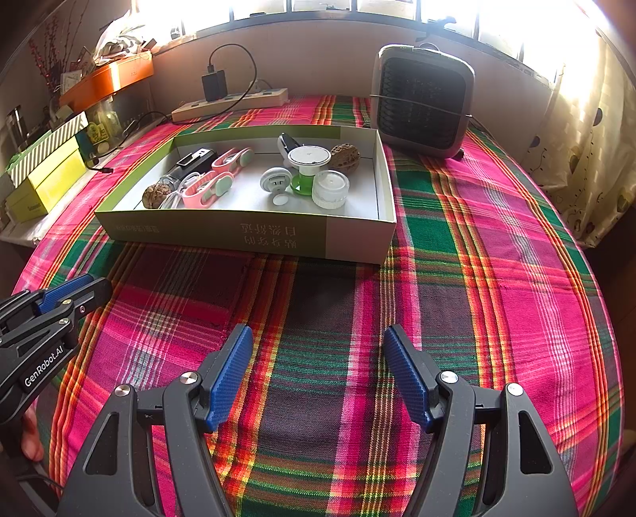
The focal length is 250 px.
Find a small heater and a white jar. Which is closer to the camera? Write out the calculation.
Small heater: at (423, 102), depth ≈ 20.3 cm
White jar: at (329, 190), depth ≈ 17.0 cm
Compare the depths: 17.0 < 20.3
Closer: white jar
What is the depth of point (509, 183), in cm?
23.8
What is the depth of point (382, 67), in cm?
19.6
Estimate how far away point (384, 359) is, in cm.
11.5
